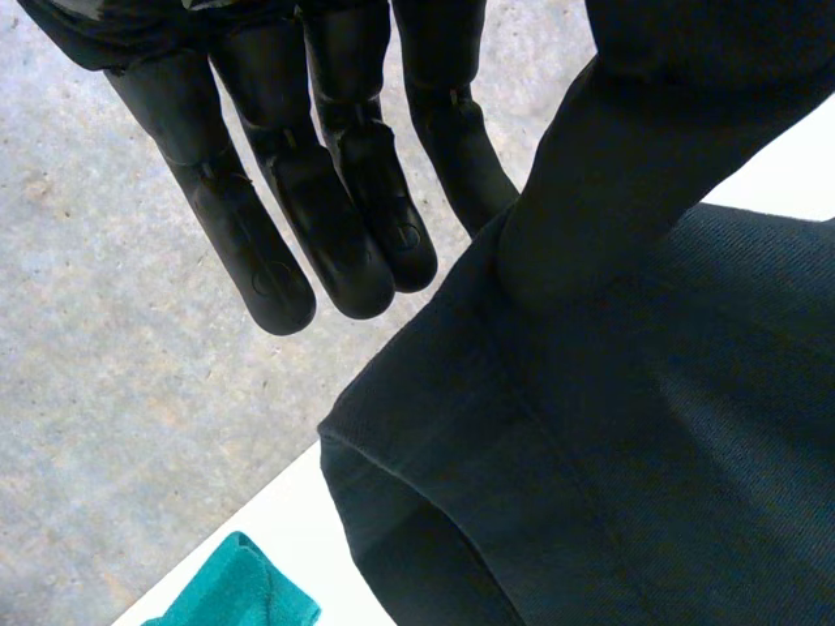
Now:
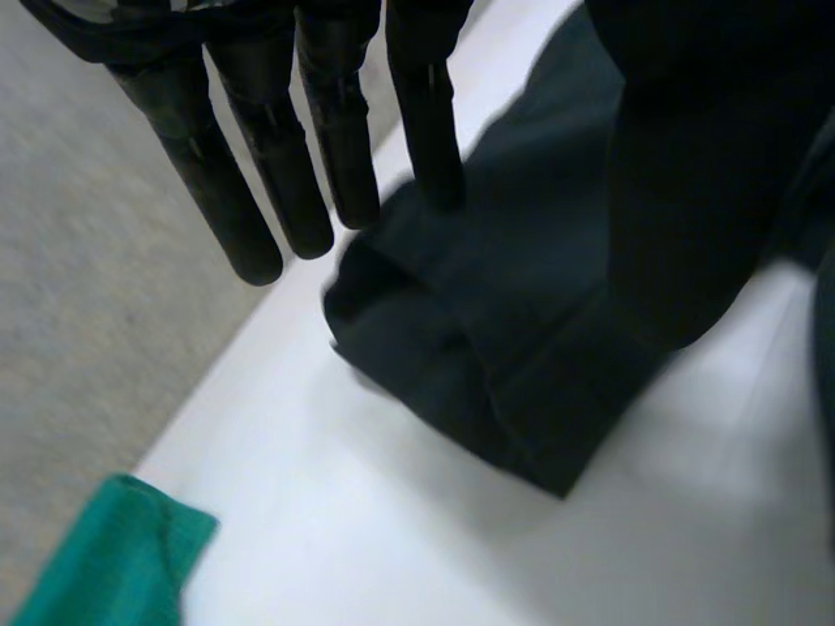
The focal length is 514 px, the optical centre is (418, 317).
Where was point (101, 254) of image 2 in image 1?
[257, 324]
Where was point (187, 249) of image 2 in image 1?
[324, 332]
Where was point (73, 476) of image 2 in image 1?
[184, 508]
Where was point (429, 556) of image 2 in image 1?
out of view
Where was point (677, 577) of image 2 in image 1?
out of view
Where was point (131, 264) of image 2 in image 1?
[277, 336]
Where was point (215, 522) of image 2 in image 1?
[317, 607]
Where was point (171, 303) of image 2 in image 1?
[300, 375]
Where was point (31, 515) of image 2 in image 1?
[144, 533]
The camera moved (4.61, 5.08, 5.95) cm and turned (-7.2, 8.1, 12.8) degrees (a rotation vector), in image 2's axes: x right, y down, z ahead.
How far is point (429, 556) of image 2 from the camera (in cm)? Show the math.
Same point in image 1: out of view, so can't triangulate
Depth ≈ 19.6 cm
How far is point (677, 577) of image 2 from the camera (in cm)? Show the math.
Same point in image 1: out of view, so can't triangulate
Depth ≈ 14.7 cm
